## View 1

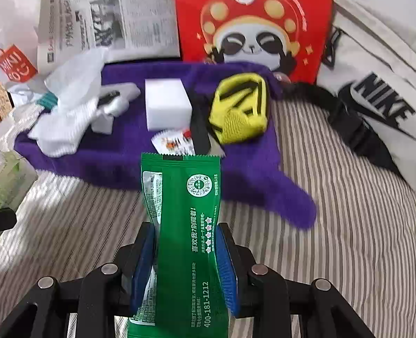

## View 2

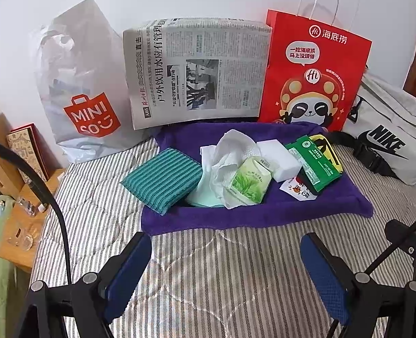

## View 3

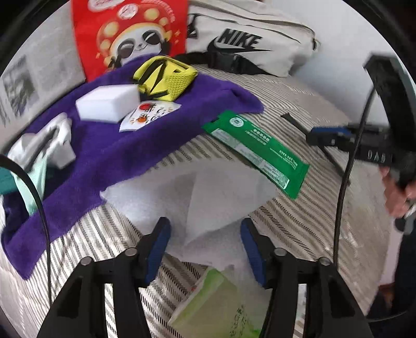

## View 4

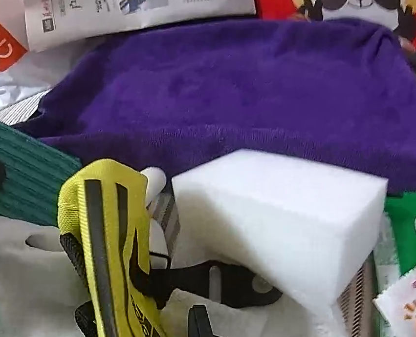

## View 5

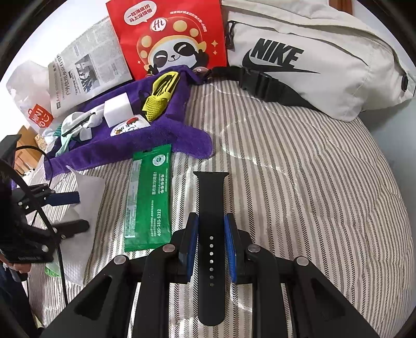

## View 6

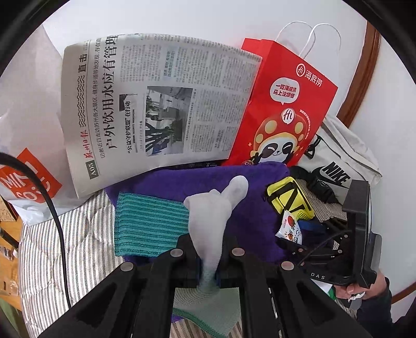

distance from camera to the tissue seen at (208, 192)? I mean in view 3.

It's about 11.3 centimetres away.

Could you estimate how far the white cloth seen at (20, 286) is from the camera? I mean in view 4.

Roughly 11.2 centimetres.

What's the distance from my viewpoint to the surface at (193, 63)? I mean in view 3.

Its depth is about 29.4 centimetres.

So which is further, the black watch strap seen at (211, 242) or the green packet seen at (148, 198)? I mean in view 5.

The green packet is deeper.

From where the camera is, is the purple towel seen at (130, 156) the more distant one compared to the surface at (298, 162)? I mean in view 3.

no

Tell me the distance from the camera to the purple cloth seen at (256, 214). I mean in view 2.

28.5 centimetres.

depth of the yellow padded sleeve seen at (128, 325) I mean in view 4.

About 6.6 centimetres.

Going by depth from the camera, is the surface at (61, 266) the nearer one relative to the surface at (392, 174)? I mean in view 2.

yes

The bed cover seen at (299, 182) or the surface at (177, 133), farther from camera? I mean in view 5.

Probably the surface at (177, 133).

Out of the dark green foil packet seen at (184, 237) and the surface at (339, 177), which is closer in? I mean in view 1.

That would be the dark green foil packet seen at (184, 237).

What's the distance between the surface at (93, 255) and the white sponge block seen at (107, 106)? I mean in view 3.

15.4 centimetres or so.

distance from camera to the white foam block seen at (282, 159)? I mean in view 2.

Estimated at 34.1 centimetres.

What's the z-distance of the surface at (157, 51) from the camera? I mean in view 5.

Approximately 24.8 centimetres.

